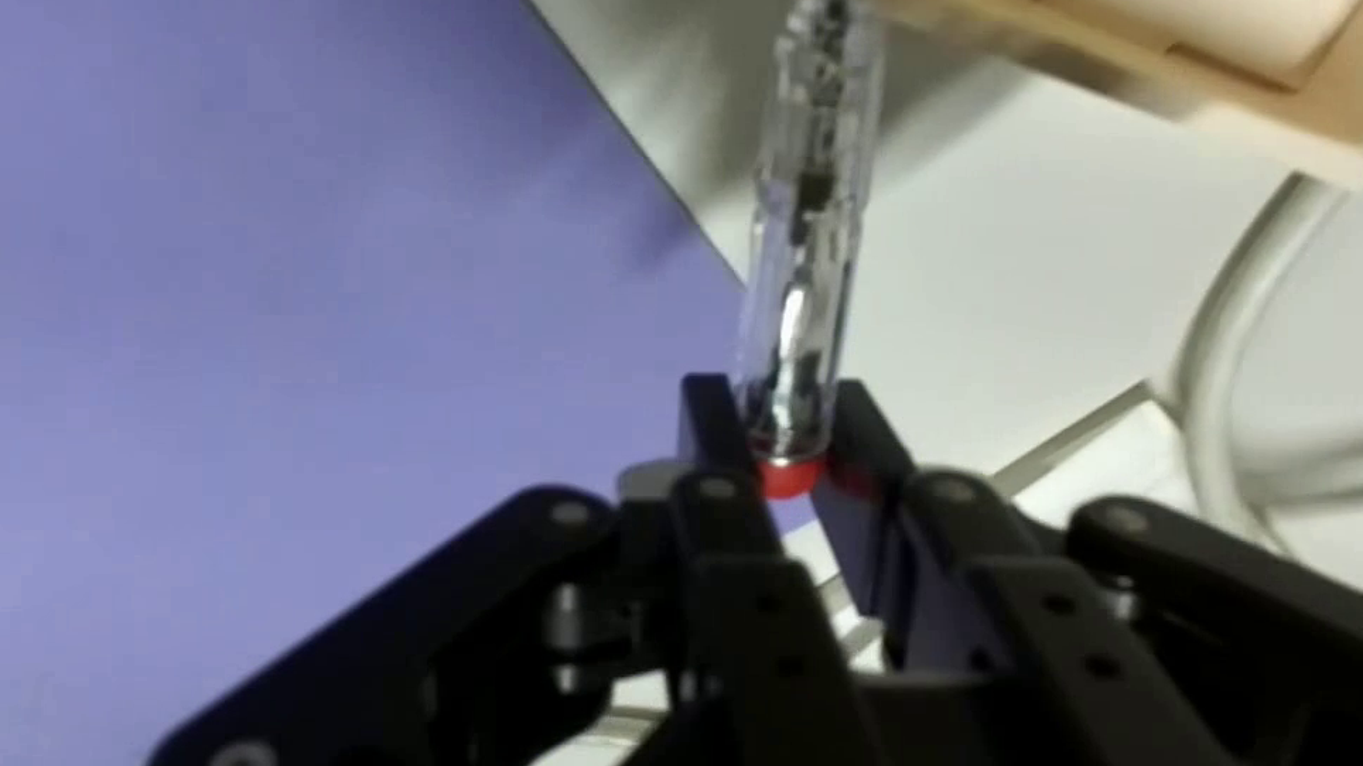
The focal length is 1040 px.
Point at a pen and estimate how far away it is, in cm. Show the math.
Location: (808, 199)
Edge pixels: (759, 150), (869, 166)
Apparent size = sqrt((869 - 759)**2 + (166 - 150)**2) = 111 px
Actual size ~ 1.6 cm
Distance from the camera = focal length * actual size / apparent size = 1040 * 1.6 / 111 = 15.0 cm
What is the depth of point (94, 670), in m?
0.28
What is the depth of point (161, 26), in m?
0.19
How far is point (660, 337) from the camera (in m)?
0.23
